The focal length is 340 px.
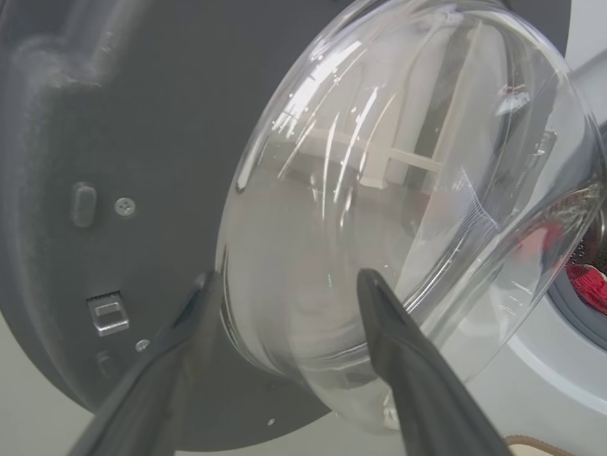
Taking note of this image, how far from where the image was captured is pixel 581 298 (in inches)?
18.33

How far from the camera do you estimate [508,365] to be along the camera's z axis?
51.7 centimetres

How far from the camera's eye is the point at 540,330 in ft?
1.596

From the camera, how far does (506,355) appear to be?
0.516 meters

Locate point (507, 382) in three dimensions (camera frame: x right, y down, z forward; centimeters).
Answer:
(30.3, 23.0, 52.1)

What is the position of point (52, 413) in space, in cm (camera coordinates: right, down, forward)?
(-39.2, 29.1, 50.8)

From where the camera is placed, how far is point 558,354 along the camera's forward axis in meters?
0.484

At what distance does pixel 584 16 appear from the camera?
33.6 cm

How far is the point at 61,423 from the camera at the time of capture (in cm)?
50.1

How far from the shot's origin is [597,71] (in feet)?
1.115

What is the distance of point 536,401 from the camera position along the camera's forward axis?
507 mm

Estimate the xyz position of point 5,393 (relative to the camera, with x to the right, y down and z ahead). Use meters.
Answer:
(-0.469, 0.261, 0.503)
